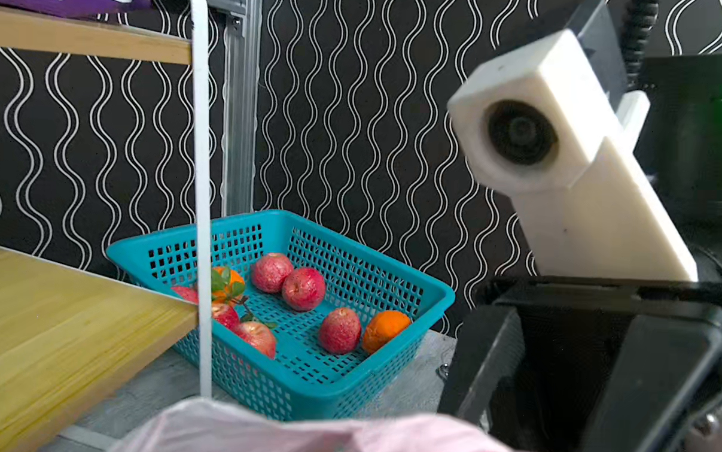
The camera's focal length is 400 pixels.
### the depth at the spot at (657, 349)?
88 millimeters

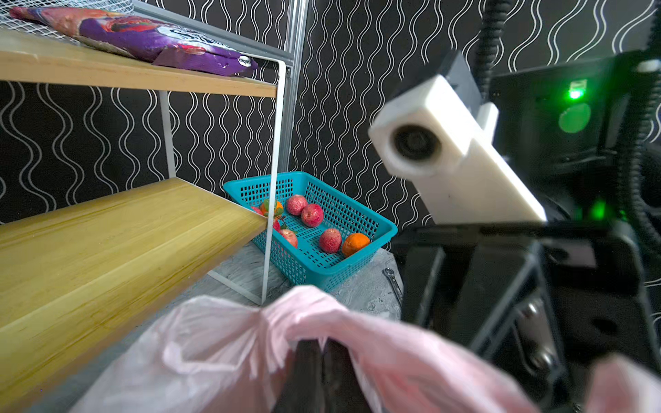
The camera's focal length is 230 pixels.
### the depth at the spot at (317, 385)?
60 millimeters

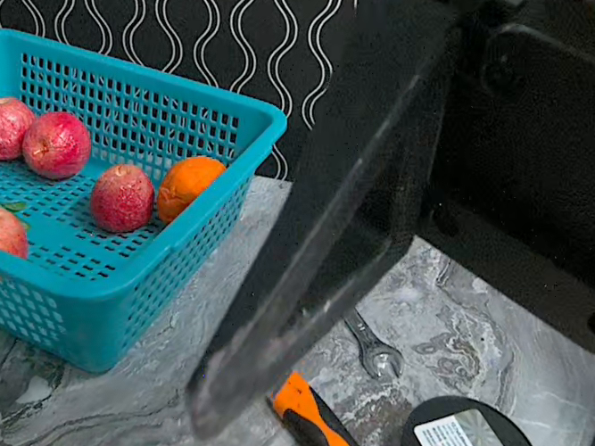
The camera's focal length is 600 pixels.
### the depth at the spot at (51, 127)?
554 millimeters

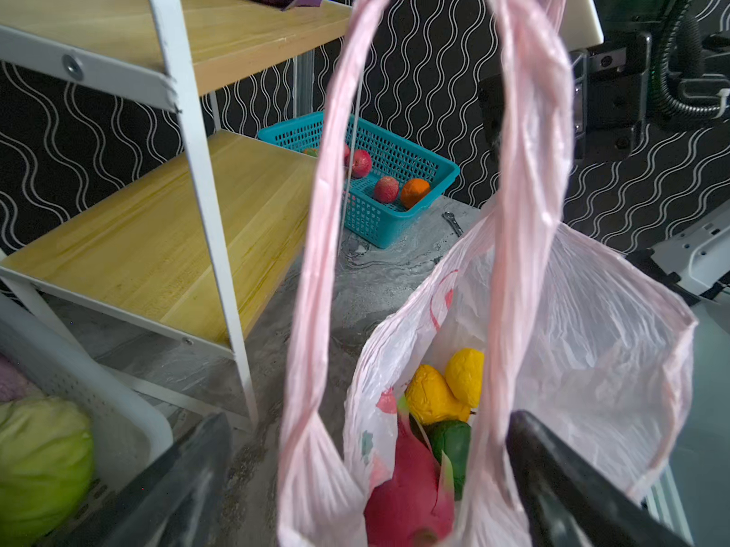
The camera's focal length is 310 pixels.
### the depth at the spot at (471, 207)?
733 millimeters

